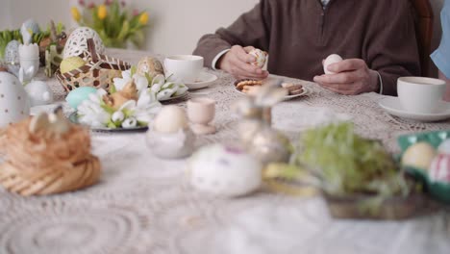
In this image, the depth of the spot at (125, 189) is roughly 112.2 centimetres.
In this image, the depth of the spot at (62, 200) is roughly 109.4 centimetres.
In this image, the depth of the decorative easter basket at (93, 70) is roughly 151.5 centimetres.
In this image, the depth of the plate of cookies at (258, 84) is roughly 159.0 centimetres.
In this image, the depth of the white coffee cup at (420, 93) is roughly 140.8 centimetres.
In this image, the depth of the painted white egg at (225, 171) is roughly 107.1 centimetres.
